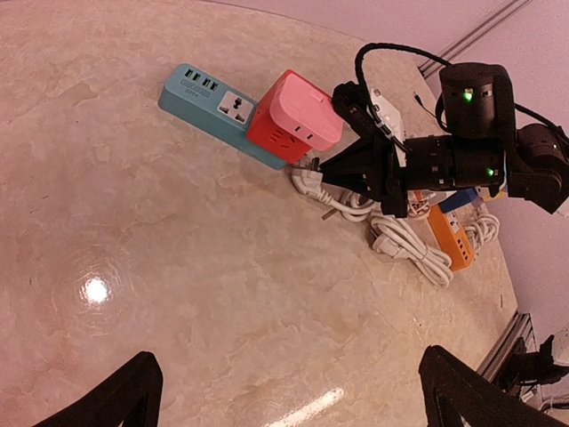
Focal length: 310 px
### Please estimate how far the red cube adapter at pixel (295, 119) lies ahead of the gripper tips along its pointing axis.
0.193 m.

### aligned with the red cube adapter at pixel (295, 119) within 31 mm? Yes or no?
No.

